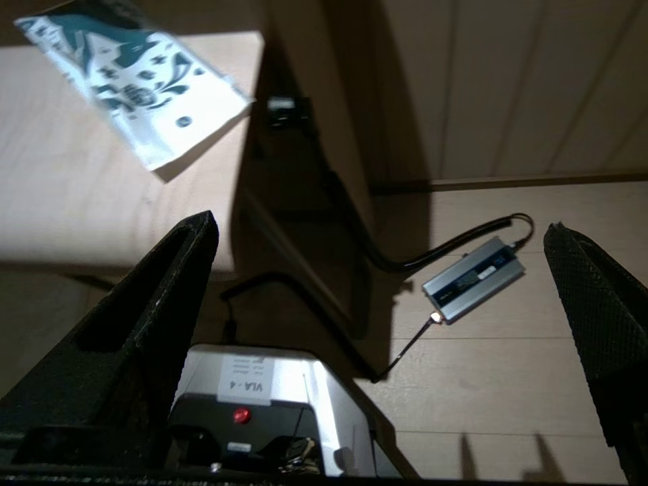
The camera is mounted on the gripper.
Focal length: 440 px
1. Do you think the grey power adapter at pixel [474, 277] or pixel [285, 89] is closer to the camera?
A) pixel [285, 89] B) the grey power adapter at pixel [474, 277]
A
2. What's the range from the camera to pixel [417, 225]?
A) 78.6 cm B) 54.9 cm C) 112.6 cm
C
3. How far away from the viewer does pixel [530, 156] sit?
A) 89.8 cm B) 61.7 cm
A
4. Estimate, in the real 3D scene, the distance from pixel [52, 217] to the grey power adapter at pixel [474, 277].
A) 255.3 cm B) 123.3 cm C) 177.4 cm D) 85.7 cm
D
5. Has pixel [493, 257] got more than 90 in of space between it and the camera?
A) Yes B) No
B
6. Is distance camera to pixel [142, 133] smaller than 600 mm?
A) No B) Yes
B
